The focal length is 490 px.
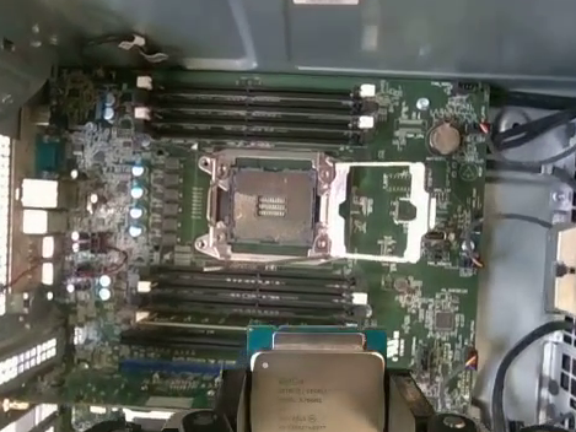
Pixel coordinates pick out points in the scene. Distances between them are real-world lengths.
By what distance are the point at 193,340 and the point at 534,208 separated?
0.26 metres

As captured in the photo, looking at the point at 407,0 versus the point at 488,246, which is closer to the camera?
the point at 407,0

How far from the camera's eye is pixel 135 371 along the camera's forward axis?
12.70 inches

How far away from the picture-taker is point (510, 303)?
344 millimetres

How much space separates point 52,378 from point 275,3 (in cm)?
26.0

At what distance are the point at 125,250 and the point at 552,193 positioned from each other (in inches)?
11.89

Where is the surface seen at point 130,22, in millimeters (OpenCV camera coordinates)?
(-86, -105, 266)

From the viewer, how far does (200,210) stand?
0.34 metres

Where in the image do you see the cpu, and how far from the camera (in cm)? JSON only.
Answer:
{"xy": [318, 409], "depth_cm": 15.2}

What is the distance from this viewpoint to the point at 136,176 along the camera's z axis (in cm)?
33.1

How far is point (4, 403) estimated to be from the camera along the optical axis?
0.27m

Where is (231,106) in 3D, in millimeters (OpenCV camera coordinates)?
(-38, -74, 332)

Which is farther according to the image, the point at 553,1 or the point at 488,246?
the point at 488,246

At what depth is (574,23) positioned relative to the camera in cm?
24.3

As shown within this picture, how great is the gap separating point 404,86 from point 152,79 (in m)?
0.17

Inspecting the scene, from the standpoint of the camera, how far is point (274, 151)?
0.33 m

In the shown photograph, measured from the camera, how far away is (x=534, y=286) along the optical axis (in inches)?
13.54

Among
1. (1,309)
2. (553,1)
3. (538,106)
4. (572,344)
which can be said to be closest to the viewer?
(553,1)
